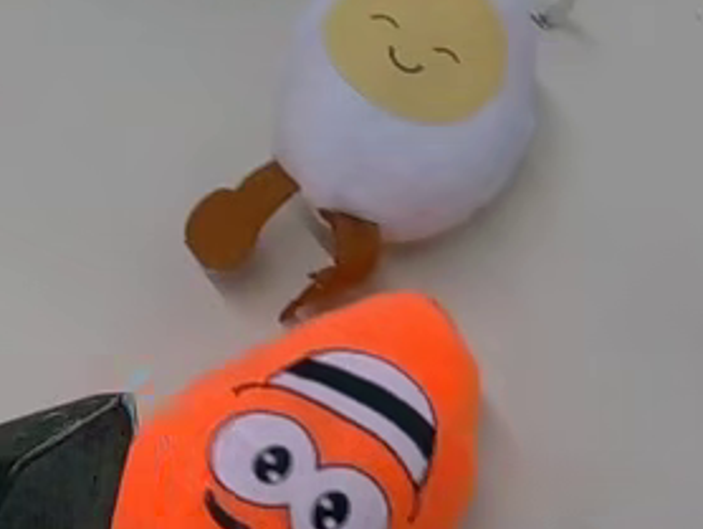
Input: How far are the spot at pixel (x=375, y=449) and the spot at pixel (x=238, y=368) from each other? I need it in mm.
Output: I'd say 34 mm.
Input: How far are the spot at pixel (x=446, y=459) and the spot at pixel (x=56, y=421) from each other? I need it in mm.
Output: I'd say 118 mm.
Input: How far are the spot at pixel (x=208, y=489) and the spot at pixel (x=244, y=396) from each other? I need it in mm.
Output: I'd say 20 mm.
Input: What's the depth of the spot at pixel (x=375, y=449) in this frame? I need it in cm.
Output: 18.6 cm.
